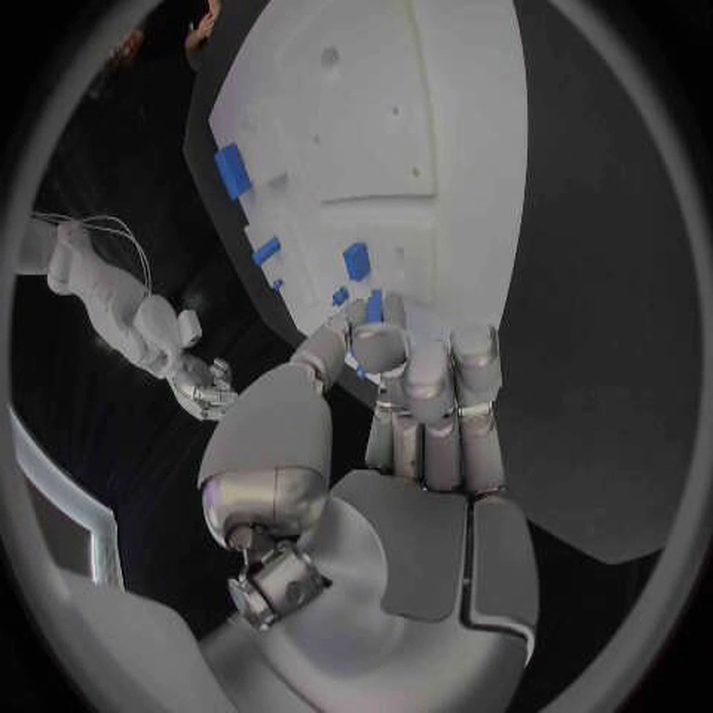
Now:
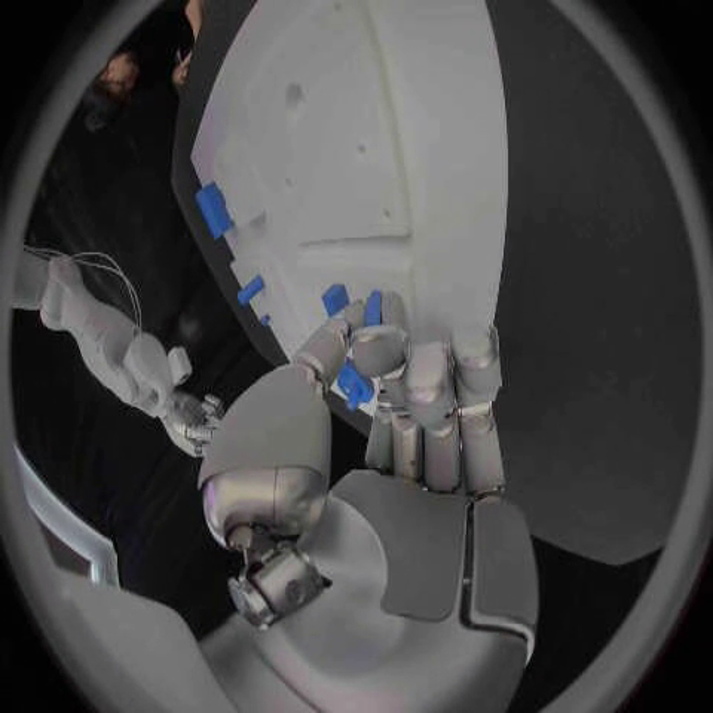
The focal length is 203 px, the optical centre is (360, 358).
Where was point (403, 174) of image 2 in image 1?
[432, 138]
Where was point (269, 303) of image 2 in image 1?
[283, 267]
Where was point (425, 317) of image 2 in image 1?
[445, 280]
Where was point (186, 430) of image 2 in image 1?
[194, 390]
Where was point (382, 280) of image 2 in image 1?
[404, 240]
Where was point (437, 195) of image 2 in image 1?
[464, 160]
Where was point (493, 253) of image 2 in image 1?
[515, 220]
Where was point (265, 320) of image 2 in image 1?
[276, 286]
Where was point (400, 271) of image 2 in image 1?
[424, 230]
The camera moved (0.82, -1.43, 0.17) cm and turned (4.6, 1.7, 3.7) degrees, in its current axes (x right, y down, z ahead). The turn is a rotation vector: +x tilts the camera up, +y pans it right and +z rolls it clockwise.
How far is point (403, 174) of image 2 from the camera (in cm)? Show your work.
In image 1: (432, 138)
Lens distortion: too large to triangulate
Depth ≈ 8.6 cm
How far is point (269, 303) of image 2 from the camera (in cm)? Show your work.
In image 1: (283, 267)
Lens distortion: too large to triangulate
Depth ≈ 27.6 cm
